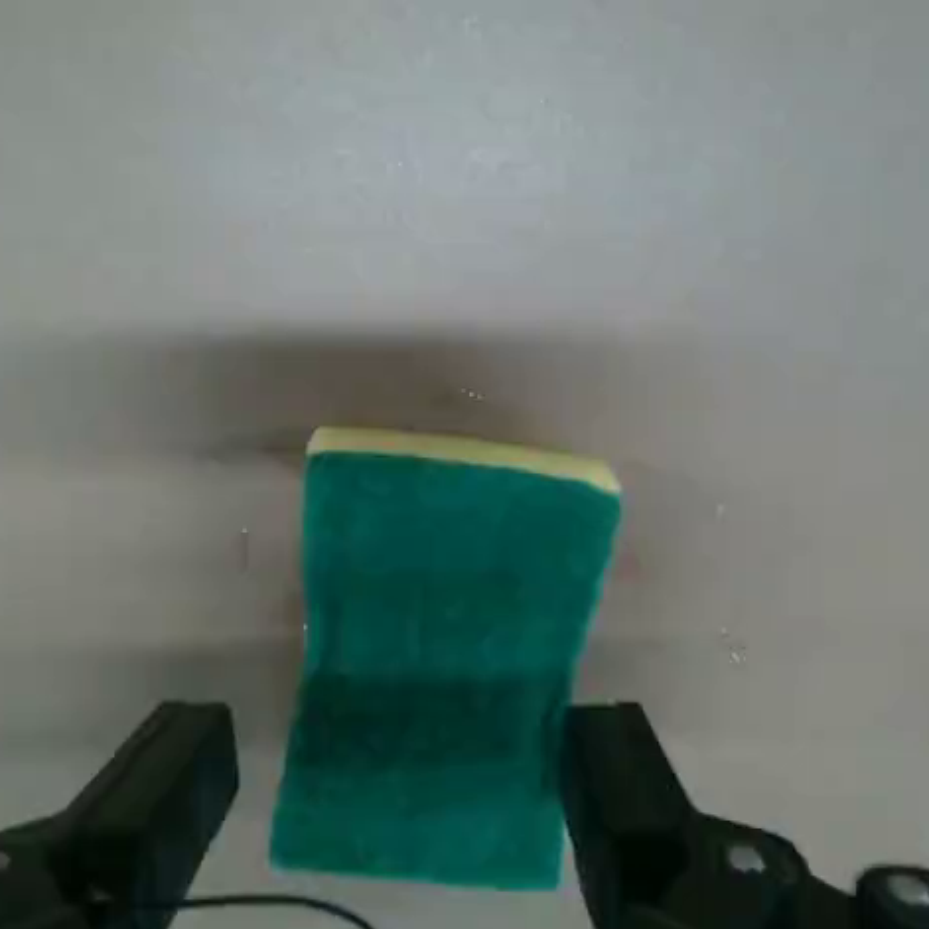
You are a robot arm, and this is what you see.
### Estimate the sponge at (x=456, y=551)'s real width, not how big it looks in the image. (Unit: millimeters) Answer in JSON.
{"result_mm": 59}

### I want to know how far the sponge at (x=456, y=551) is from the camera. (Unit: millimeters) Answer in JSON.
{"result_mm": 162}

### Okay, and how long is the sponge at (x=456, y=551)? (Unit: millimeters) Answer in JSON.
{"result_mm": 104}

